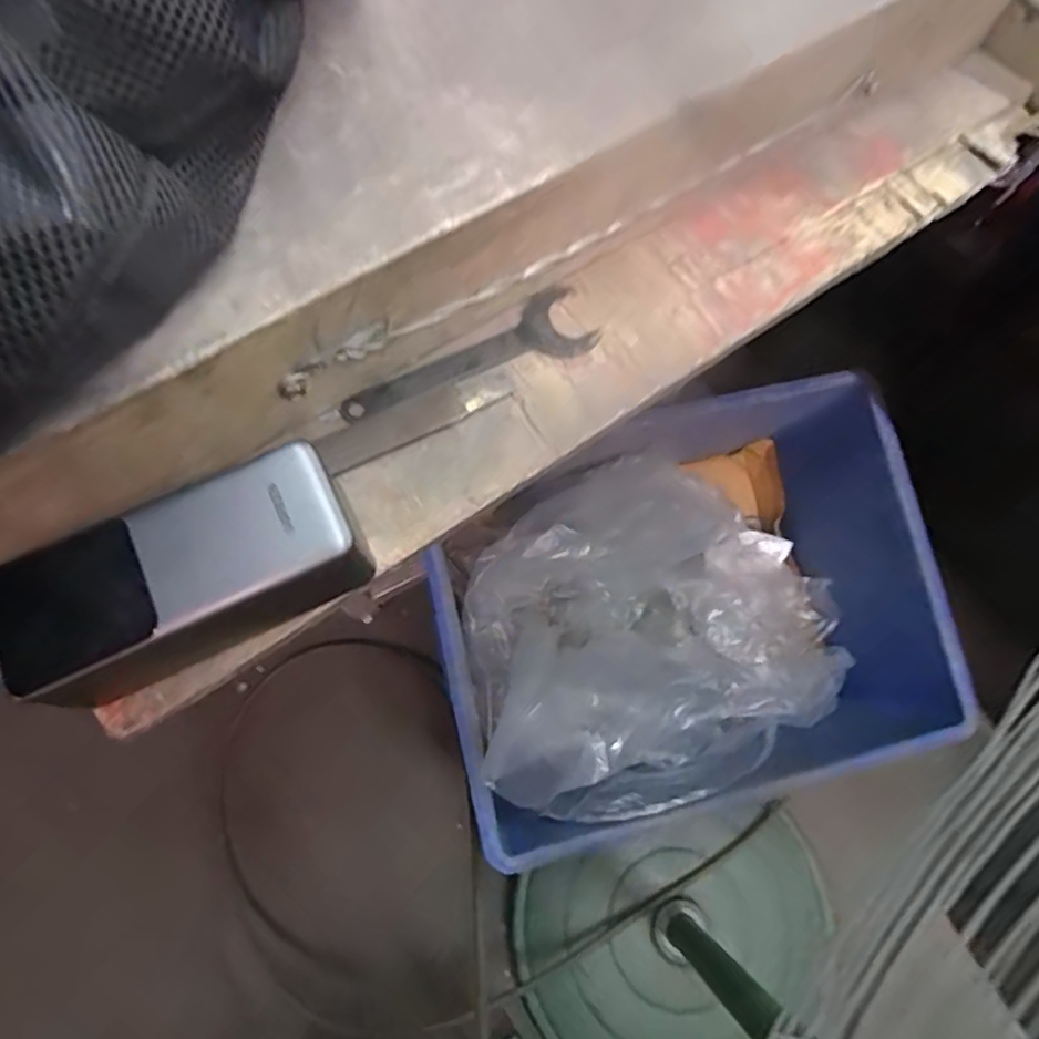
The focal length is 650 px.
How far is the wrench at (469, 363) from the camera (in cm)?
32.3
